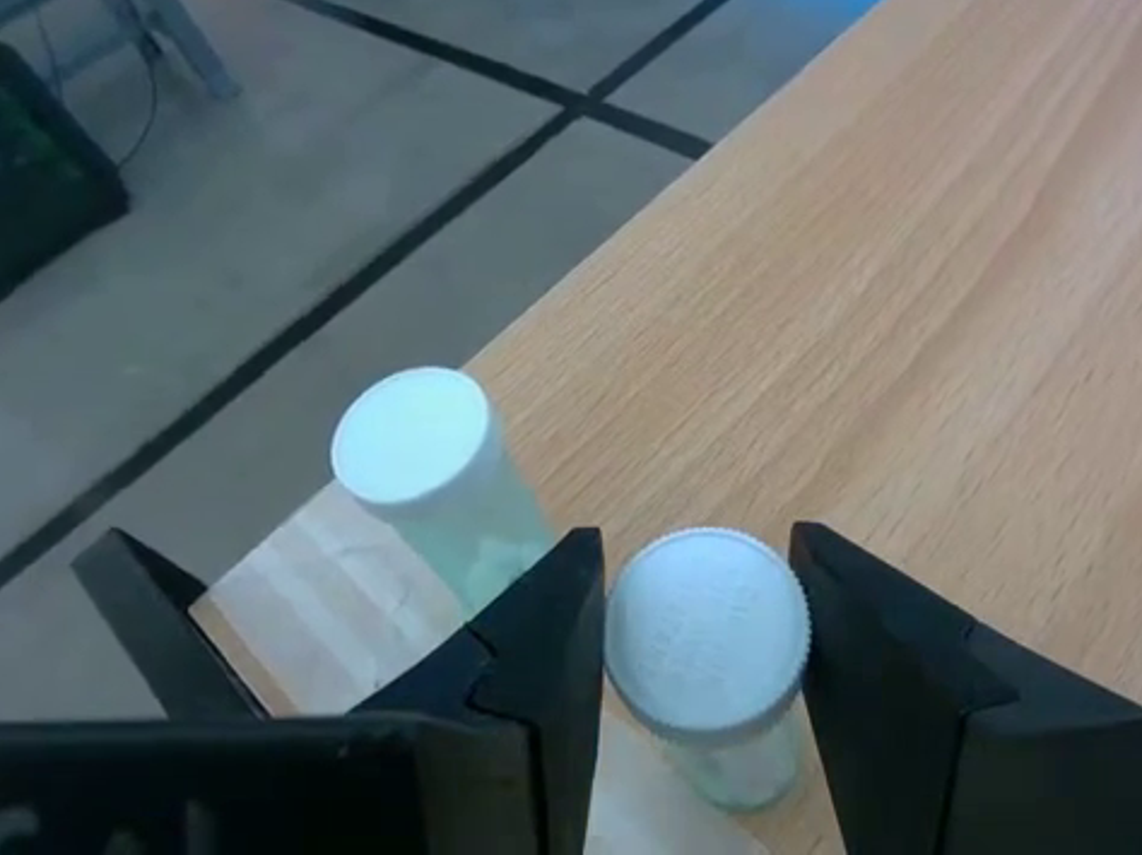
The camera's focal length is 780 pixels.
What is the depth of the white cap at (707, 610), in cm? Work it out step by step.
True span ≈ 2.5 cm
Edge pixels: (707, 528), (707, 743)
Apparent span = 743 − 528 = 215 px
Depth = focal length × true span ÷ apparent span = 780 × 2.5 ÷ 215 = 9.1 cm
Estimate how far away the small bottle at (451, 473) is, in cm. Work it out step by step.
True span ≈ 2.2 cm
Edge pixels: (394, 529), (499, 429)
Apparent span = √((499 − 394)² + (529 − 429)²) = 145 px
Depth = focal length × true span ÷ apparent span = 780 × 2.2 ÷ 145 = 11.8 cm
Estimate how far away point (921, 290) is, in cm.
19.1
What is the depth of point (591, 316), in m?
0.209
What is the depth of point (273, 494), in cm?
143.8
